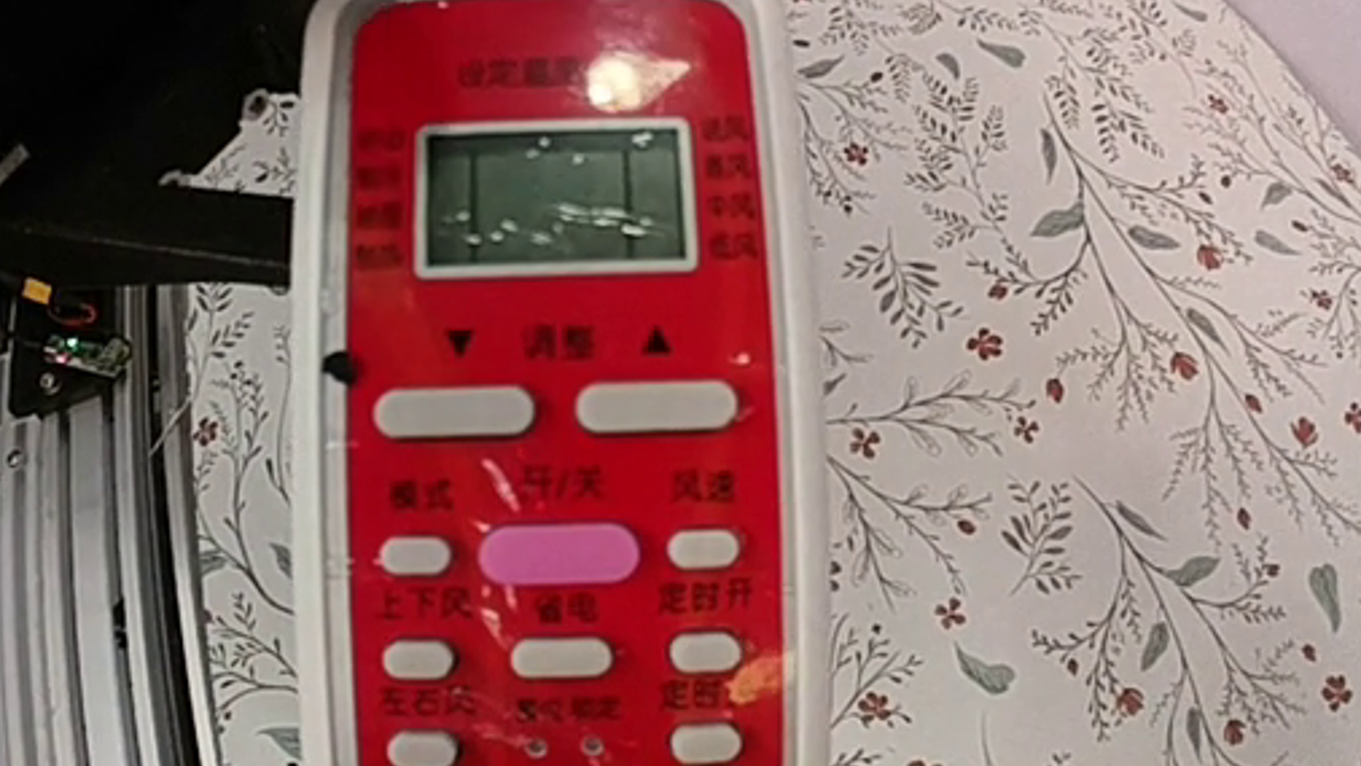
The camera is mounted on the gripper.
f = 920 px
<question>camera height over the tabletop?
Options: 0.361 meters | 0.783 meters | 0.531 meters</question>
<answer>0.361 meters</answer>
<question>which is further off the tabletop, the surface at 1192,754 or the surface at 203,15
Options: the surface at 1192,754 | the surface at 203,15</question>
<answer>the surface at 203,15</answer>
